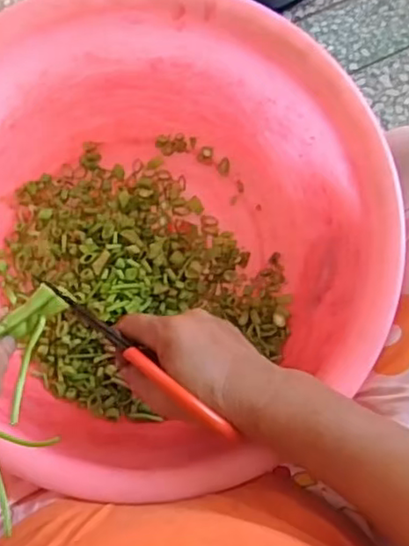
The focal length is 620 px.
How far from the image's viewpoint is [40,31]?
18.12 inches

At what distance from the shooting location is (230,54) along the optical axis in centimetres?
48.9

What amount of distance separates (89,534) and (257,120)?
1.166 feet

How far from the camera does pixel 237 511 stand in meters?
0.380

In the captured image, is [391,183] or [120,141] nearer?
[391,183]

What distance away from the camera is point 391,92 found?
3.614 ft

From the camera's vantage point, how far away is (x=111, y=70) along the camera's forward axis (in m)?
0.519

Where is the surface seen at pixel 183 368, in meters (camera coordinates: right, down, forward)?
(-0.014, 0.061, 0.389)

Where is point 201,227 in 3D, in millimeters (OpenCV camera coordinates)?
(-3, -40, 554)

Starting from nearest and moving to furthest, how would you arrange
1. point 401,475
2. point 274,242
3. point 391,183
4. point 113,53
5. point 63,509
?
point 401,475 < point 63,509 < point 391,183 < point 113,53 < point 274,242

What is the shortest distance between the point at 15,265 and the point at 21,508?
0.213 meters

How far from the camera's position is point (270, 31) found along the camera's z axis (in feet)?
1.497

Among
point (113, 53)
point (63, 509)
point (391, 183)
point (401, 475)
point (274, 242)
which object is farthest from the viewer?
point (274, 242)

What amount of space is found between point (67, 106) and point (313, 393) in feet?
1.074

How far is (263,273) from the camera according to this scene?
0.547 meters

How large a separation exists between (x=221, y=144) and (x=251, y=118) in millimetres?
42

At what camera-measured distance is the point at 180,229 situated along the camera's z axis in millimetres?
550

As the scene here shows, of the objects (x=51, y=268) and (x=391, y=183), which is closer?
(x=391, y=183)

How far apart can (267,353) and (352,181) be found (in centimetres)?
15.3

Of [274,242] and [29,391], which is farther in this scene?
[274,242]

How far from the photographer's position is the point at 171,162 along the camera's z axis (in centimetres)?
55.9

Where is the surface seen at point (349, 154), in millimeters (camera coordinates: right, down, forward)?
(103, -84, 459)

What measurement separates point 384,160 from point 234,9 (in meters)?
0.153
